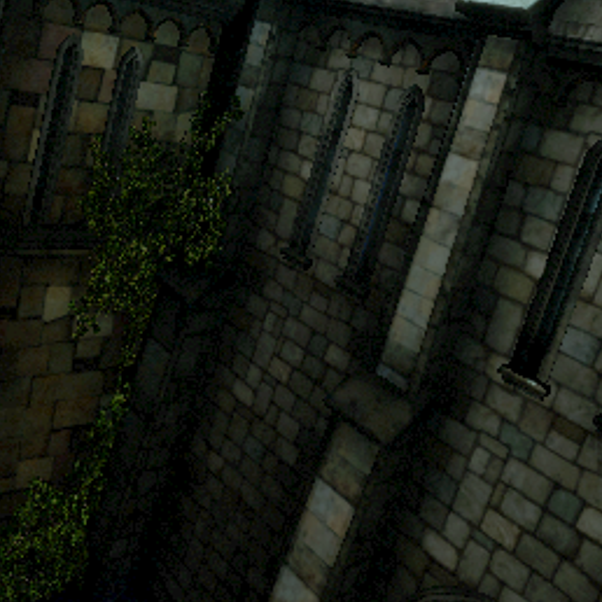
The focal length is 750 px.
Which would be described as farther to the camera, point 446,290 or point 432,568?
point 432,568

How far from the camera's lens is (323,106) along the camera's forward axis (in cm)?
985

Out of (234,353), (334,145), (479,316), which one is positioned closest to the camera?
(479,316)

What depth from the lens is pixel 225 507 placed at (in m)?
11.2

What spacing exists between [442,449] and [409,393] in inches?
30.5

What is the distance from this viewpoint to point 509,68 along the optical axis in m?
7.71

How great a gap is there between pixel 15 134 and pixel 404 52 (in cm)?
487

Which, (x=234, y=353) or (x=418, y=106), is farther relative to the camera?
(x=234, y=353)

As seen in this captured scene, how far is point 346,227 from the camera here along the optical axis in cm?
976

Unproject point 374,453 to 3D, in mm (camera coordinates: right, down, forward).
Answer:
(691, 1556, 8793)

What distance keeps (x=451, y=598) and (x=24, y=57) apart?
25.1 feet

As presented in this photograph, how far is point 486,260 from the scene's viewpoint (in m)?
8.62

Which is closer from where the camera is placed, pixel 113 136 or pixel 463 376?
pixel 463 376

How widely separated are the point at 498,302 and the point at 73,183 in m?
5.35

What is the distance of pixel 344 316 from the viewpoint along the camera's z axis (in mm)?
9894

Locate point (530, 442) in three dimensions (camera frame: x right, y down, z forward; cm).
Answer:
(218, 130, 849)

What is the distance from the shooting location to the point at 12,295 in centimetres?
953

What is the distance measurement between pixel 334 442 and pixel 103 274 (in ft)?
12.6

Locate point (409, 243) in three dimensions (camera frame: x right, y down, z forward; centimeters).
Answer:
(112, -69, 862)

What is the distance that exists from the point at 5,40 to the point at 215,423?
620cm

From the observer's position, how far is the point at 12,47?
8105 mm

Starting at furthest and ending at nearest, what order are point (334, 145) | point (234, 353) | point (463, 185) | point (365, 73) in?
point (234, 353) → point (334, 145) → point (365, 73) → point (463, 185)

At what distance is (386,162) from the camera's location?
932 centimetres
